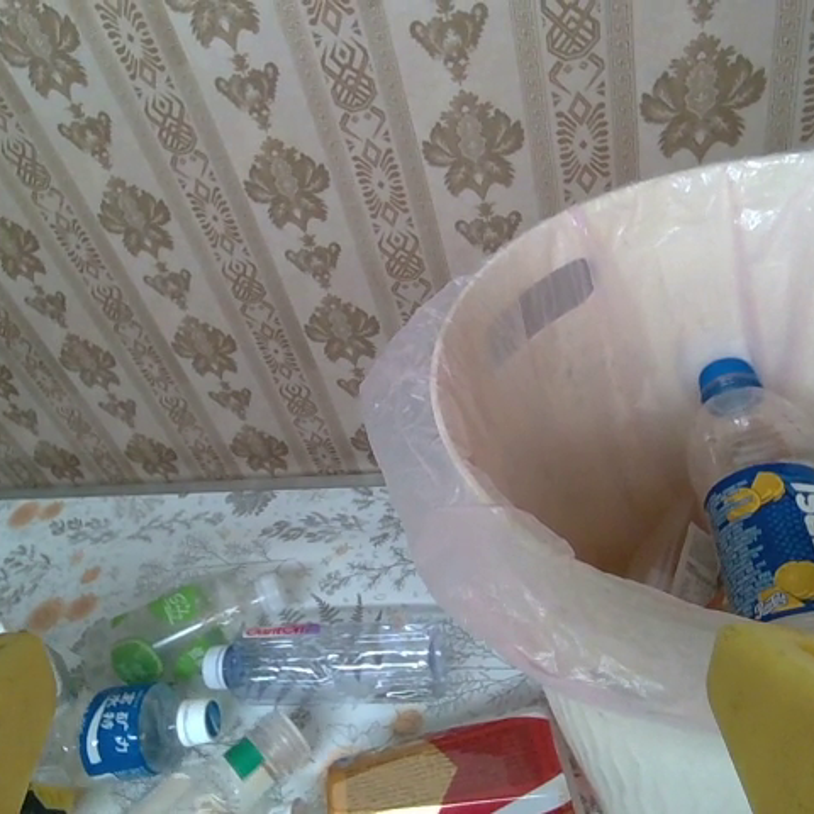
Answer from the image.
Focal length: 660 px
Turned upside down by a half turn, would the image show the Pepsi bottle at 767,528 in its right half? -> no
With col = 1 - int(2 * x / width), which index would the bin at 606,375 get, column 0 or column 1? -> column 0
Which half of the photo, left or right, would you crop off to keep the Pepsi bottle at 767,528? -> left
